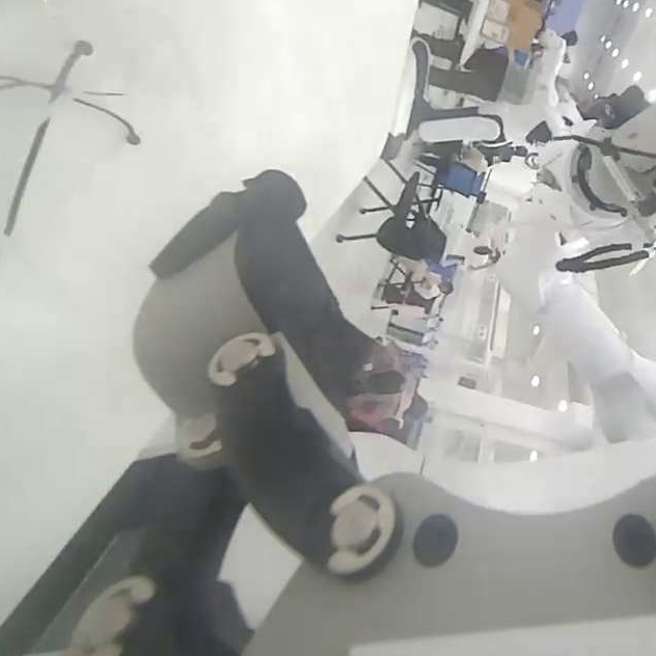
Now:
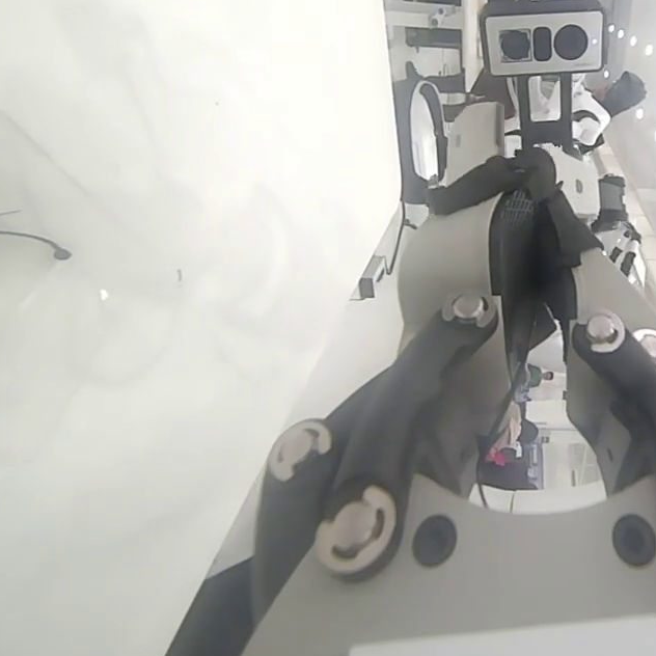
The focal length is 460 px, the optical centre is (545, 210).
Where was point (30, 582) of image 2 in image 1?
[24, 425]
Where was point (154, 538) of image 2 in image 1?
[116, 414]
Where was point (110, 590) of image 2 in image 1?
[73, 451]
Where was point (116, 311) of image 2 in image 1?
[154, 201]
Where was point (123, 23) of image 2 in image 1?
out of view
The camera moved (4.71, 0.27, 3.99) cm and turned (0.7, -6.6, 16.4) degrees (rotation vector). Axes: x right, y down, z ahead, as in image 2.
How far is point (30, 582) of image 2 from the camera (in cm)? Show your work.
Same point in image 1: (24, 425)
Lens distortion: small
With the camera's turn undone = (24, 425) rotated by (-0.7, 6.6, -16.4) degrees = (199, 528)
Parallax in x = 199 - 30 = 169 px
Pixels from centre = 199 - 545 = -346 px
Depth = (focal length · move right - pixels from centre · move ahead) / parallax = (460 · 4.71 - (-346) · 3.99) / 169 = (2166.6 - (-1380.54)) / 169 = 3547.14 / 169 = 21.0 cm
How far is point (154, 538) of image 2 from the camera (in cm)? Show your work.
Same point in image 1: (116, 414)
Lens distortion: small
With the camera's turn undone = (116, 414) rotated by (-0.7, 6.6, -16.4) degrees = (270, 500)
Parallax in x = 270 - 154 = 116 px
Pixels from centre = 270 - 545 = -275 px
Depth = (focal length · move right - pixels from centre · move ahead) / parallax = (460 · 4.71 - (-275) · 3.99) / 116 = (2166.6 - (-1097.25)) / 116 = 3263.85 / 116 = 28.1 cm
